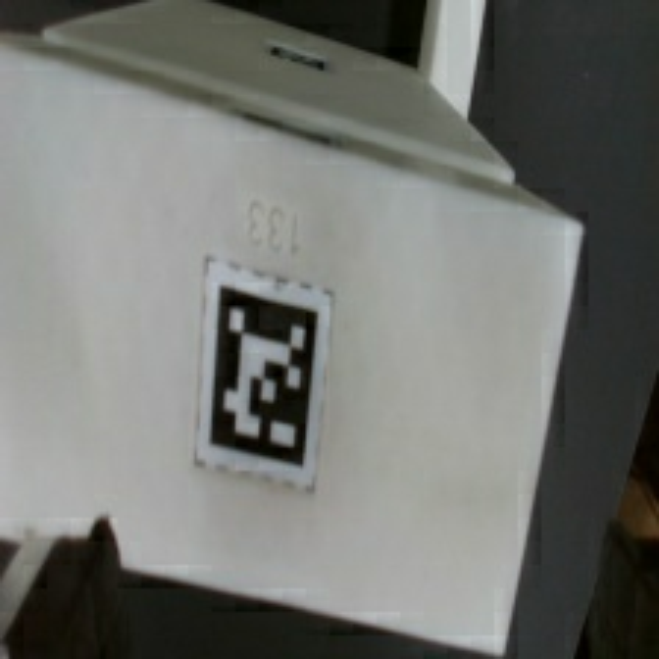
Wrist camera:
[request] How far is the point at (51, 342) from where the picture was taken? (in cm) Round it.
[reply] 9 cm
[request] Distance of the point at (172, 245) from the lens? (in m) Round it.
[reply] 0.09 m
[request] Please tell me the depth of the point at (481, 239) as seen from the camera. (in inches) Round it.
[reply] 4 in
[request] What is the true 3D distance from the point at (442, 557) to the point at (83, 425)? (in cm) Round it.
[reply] 8 cm
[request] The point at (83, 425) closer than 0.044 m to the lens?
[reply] no
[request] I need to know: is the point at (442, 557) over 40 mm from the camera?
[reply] yes
